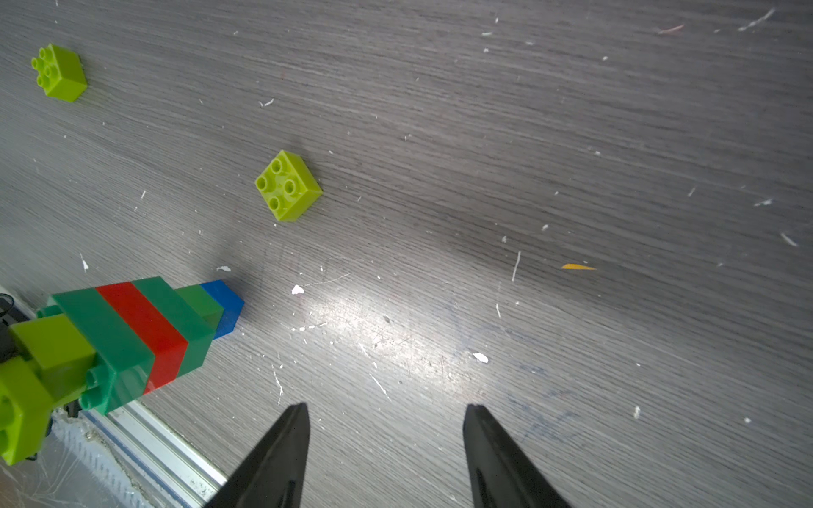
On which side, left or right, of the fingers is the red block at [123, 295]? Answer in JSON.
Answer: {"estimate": "left"}
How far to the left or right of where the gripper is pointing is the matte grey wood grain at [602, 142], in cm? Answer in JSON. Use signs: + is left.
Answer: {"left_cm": -10.5}
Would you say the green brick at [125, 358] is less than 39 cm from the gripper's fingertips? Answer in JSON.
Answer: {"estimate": true}
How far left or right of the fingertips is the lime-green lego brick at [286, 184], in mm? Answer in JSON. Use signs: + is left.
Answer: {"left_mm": 73}
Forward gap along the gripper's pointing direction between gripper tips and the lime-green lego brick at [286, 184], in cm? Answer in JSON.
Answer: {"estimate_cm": 12.8}
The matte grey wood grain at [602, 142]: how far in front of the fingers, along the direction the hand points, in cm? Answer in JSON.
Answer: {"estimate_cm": 9.2}
